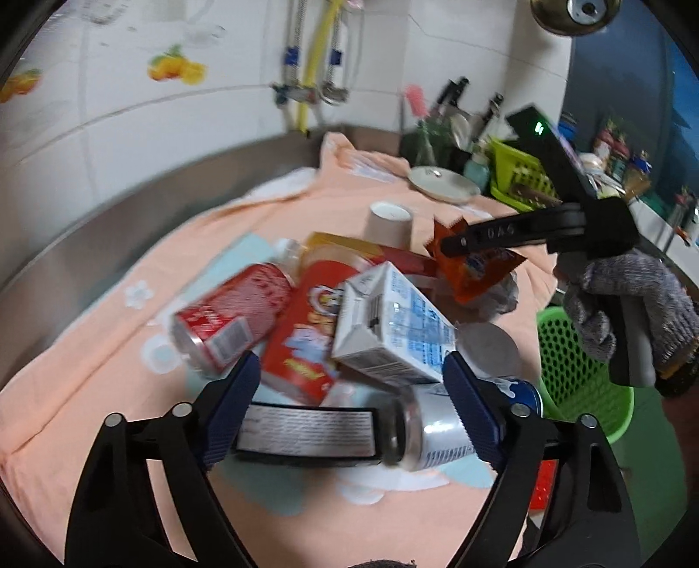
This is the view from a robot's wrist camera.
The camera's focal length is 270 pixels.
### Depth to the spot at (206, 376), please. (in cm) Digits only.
20.8

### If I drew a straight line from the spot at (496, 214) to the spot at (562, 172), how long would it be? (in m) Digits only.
0.466

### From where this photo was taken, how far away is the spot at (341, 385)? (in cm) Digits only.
22.4

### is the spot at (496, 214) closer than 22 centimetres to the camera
No.

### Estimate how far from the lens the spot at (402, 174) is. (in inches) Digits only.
25.3

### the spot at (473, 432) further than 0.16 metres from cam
No.

